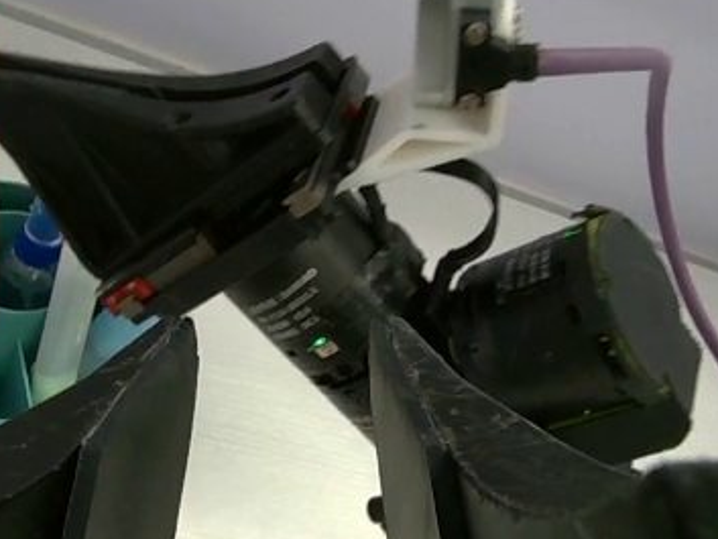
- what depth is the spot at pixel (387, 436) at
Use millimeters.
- I'd estimate 117 mm.
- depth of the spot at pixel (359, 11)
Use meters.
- Roughly 0.714 m from the viewpoint.
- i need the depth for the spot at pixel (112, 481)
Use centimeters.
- 8.7 cm.
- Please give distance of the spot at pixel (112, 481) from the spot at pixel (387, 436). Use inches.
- Just about 1.7 in.
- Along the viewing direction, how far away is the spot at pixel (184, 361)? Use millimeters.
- Close to 132 mm.
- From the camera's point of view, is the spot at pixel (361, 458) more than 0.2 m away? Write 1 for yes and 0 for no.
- 1
